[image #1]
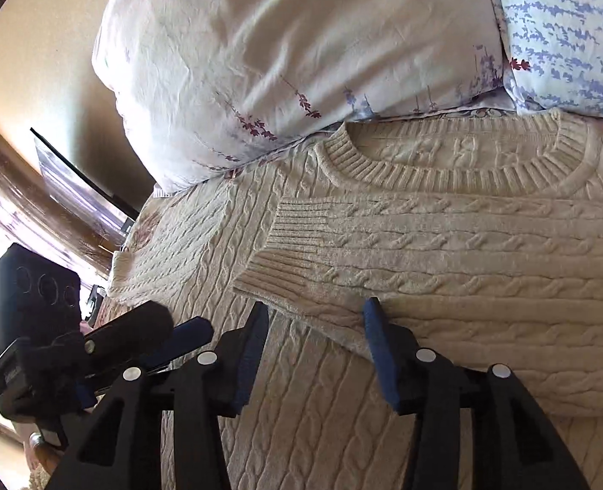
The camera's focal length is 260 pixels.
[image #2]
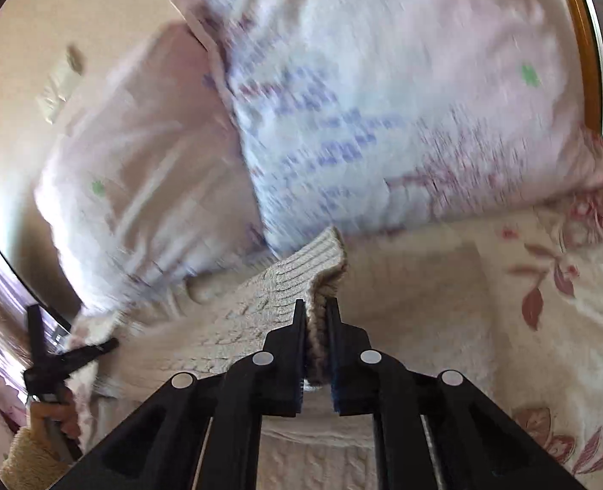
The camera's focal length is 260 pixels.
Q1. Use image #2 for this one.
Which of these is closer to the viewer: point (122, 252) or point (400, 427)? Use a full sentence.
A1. Between point (122, 252) and point (400, 427), the lens is nearest to point (400, 427).

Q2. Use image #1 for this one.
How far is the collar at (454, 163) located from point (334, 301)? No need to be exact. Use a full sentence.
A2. From the collar at (454, 163) to point (334, 301) it is 4 in.

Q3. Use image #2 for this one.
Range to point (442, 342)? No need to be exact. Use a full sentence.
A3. Point (442, 342) appears at a camera distance of 6 in.

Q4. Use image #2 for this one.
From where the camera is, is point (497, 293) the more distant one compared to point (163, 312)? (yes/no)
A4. No

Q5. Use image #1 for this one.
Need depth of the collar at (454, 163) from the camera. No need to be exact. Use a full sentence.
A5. In camera coordinates, the collar at (454, 163) has a depth of 6 in.

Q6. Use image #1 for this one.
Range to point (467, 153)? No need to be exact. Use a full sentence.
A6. Point (467, 153) has a depth from the camera of 5 in.

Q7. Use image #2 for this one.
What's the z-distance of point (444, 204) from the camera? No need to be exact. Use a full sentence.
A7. The distance between the lens and point (444, 204) is 8 in.

